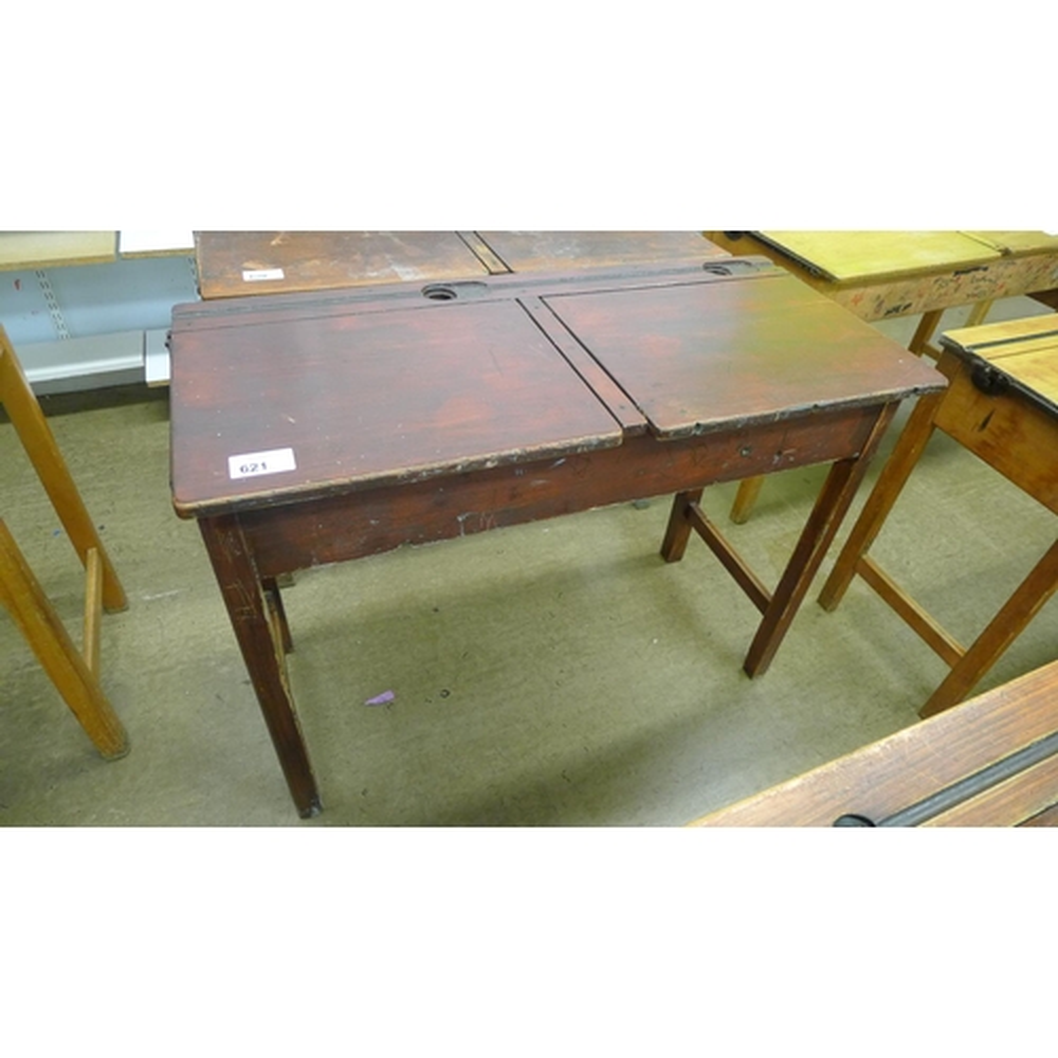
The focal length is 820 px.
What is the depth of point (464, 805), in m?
1.49
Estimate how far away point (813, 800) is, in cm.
81.8
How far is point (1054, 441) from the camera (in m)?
1.34
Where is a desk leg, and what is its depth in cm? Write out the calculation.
Pixel: (261, 652)
Edge pixels: (219, 517), (312, 815)
Apparent size = √((312 - 219)² + (815 - 517)²) = 312 px
Actual size ≈ 41.8 cm
Depth = focal length × actual size / apparent size = 820 × 41.8 / 312 = 109.9 cm
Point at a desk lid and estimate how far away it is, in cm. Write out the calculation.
Pixel: (371, 403)
Edge pixels: (172, 420), (582, 386)
Apparent size = √((582 - 172)² + (420 - 386)²) = 411 px
Actual size ≈ 53.9 cm
Depth = focal length × actual size / apparent size = 820 × 53.9 / 411 = 107.5 cm
